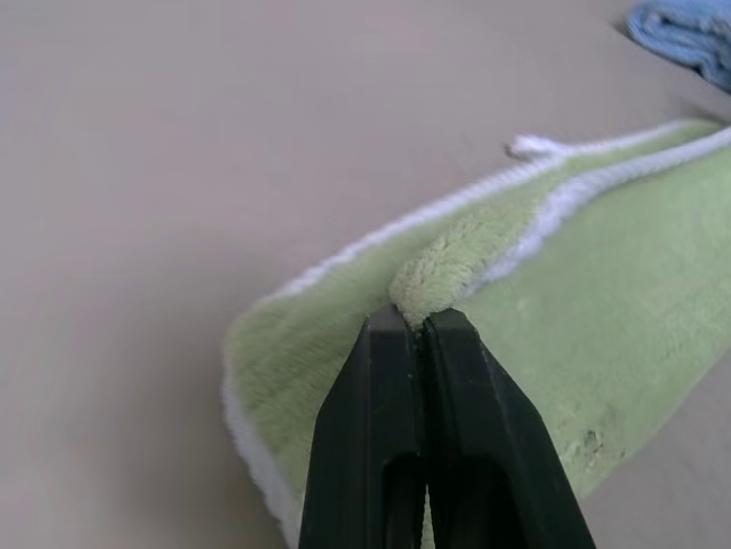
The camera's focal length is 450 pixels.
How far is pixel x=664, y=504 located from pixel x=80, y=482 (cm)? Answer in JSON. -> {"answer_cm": 19.0}
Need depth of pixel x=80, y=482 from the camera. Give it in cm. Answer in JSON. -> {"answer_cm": 12.3}
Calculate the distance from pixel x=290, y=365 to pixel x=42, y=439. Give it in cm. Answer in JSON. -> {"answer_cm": 7.8}
